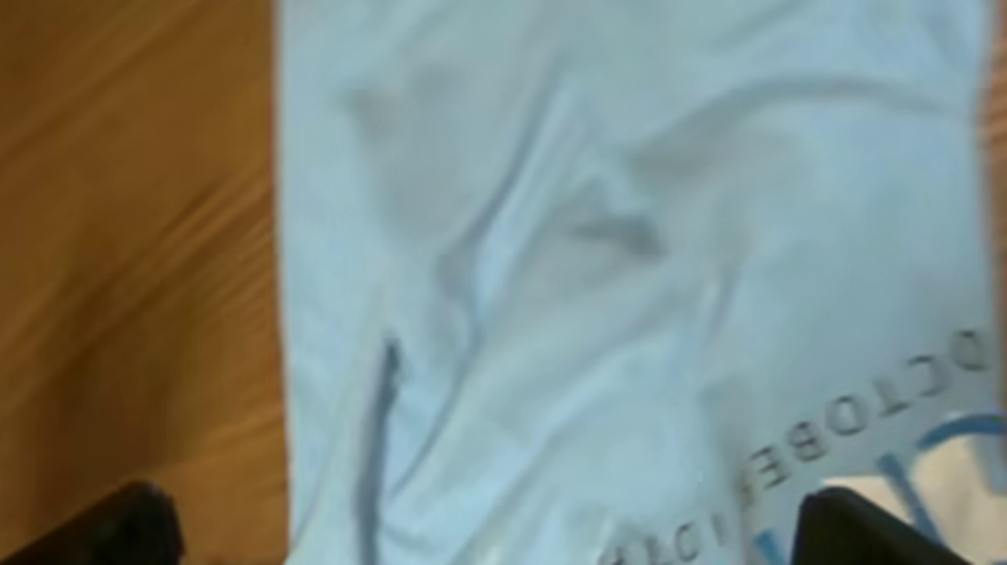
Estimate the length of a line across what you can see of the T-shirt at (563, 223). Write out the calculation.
Physical size ≈ 31.3 cm
Opposite edges: (279, 223), (984, 223)
Size in pixels = 984 - 279 = 705 px
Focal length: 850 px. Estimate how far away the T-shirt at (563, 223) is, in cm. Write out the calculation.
Distance from the camera = focal length × physical size / size in pixels = 850 × 31.3 / 705 = 37.7 cm
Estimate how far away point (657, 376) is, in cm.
35.6
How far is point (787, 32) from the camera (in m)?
0.343
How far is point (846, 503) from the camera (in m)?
0.085
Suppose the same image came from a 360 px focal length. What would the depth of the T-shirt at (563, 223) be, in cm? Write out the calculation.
Distance from the camera = focal length × physical size / size in pixels = 360 × 31.3 / 705 = 16.0 cm
